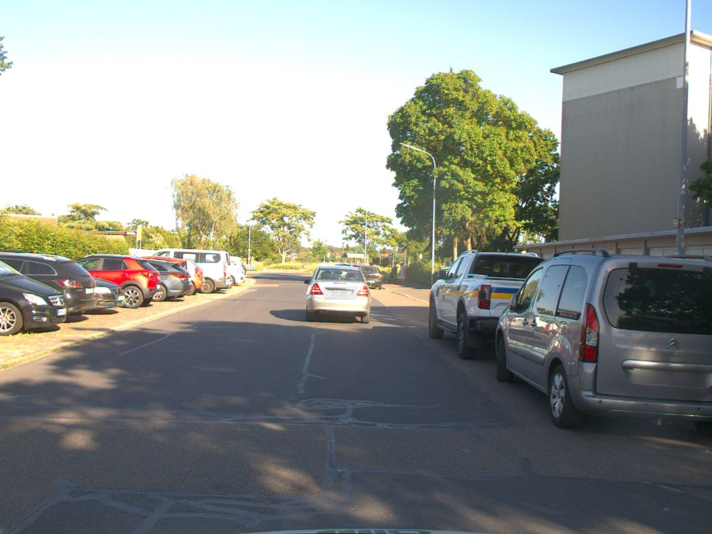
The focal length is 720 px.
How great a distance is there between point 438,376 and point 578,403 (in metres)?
3.44

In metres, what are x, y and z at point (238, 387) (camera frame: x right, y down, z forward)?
(-1.48, 1.44, 8.98)

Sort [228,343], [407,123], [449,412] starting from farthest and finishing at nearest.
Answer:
[407,123]
[228,343]
[449,412]

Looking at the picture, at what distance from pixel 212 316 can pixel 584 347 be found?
14.0m

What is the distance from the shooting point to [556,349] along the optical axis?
23.8 feet

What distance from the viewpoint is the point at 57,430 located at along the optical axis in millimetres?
6544

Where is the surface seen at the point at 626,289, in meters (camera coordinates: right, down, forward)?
(2.48, 0.19, 6.67)

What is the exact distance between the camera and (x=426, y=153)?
46.7 m

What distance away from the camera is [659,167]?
4987 centimetres

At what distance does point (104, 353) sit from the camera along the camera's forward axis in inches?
468

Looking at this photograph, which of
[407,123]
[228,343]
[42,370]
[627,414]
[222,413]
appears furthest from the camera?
[407,123]

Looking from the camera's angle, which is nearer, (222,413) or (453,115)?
(222,413)

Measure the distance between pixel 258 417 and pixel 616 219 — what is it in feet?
163

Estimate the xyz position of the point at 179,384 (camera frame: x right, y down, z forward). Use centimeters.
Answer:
(-223, 141, 902)

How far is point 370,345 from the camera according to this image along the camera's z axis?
14.1 meters

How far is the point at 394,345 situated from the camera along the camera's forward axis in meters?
14.1

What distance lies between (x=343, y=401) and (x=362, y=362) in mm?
3218

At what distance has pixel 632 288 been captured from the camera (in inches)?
277

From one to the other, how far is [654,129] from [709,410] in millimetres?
47828

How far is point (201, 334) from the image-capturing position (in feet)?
50.4

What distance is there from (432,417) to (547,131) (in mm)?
73435

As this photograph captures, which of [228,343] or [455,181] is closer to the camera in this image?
[228,343]

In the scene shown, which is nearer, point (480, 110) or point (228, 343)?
point (228, 343)
